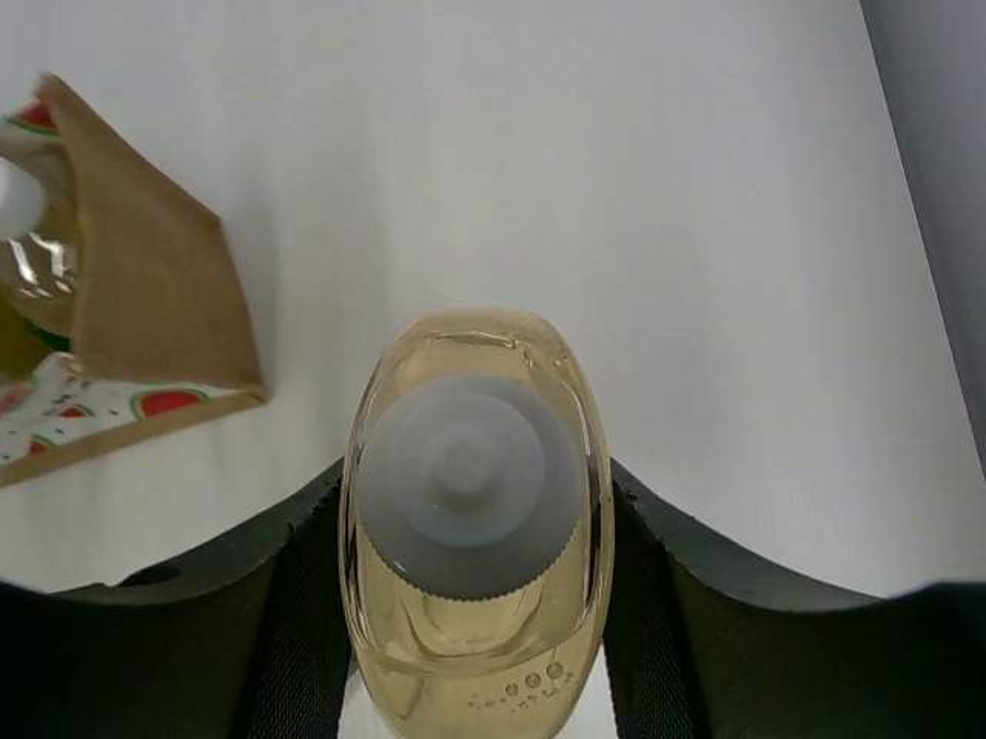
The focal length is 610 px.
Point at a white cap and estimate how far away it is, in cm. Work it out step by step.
Position in the image: (470, 468)
Endpoints: (390, 407), (549, 566)
Size in pixels = √((549 − 390)² + (566 − 407)²) = 225 px
True size ≈ 3.5 cm
Distance from the camera = focal length × true size ÷ size in pixels = 610 × 3.5 ÷ 225 = 9.5 cm
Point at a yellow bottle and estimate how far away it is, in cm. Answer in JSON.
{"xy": [478, 514], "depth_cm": 9.0}
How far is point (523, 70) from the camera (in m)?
0.436
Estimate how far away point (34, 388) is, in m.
0.252
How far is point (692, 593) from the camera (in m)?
0.072
